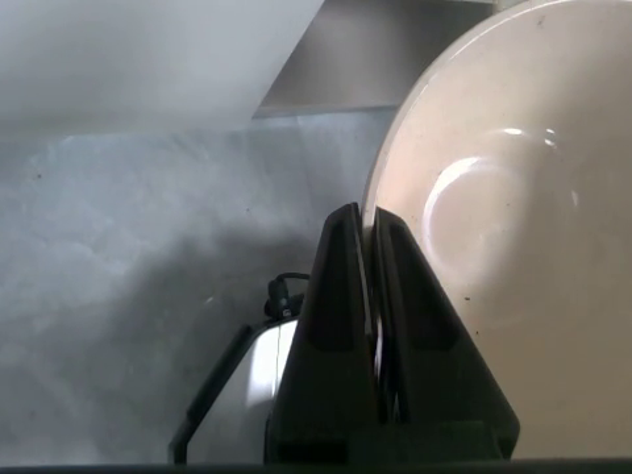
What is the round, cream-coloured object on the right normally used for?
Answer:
Holding or serving food
Which is closest to the camera between the bowl at pixel (572, 237) and pixel (17, 290)? Format: JSON
Answer:
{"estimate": "bowl at pixel (572, 237)"}
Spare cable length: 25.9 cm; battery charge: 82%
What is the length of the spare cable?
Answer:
25.9 cm
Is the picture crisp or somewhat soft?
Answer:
The picture is somewhat soft, with little fine detail.
Estimate the extra distance from the camera to pixel (511, 365) compared with pixel (516, 66). Answer in mm. Format: JSON
Answer:
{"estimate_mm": 24}
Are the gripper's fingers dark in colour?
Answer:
Yes, the gripper's fingers are black or very dark.
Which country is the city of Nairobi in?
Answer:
Kenya
